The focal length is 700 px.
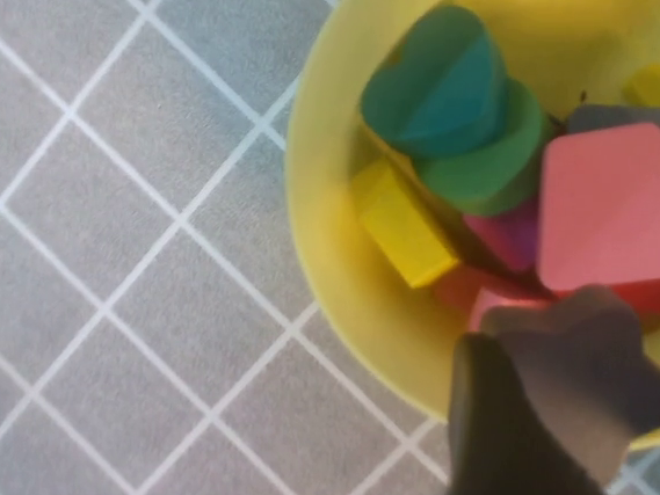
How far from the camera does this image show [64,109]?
223 millimetres

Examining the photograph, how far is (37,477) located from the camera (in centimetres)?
23.4

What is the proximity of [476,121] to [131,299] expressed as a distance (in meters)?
0.122

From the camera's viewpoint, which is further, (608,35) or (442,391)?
(608,35)

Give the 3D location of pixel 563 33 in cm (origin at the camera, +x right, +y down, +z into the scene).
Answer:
(5.9, -5.4, 17.9)

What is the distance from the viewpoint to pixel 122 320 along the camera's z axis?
223 mm

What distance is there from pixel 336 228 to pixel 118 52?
0.324 ft

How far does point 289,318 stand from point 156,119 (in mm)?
73

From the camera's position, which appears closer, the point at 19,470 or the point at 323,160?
the point at 323,160

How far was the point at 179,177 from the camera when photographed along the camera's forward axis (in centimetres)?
21.5

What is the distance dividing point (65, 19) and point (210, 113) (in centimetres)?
5.6

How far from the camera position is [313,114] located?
16.3cm

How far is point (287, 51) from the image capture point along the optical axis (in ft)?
0.672

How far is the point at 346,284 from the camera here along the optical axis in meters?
0.165

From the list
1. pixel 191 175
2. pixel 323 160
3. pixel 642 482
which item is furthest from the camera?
pixel 191 175

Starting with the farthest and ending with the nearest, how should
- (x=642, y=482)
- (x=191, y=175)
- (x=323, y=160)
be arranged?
(x=191, y=175), (x=642, y=482), (x=323, y=160)

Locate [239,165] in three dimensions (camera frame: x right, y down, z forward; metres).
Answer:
(-0.027, -0.025, 0.210)

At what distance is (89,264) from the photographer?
0.224 metres

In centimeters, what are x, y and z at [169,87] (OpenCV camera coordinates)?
(-4.9, -4.9, 21.4)

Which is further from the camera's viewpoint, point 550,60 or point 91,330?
point 91,330

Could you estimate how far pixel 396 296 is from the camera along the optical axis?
17.2 cm

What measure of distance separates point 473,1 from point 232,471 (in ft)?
0.500

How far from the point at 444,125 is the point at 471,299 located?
0.043m
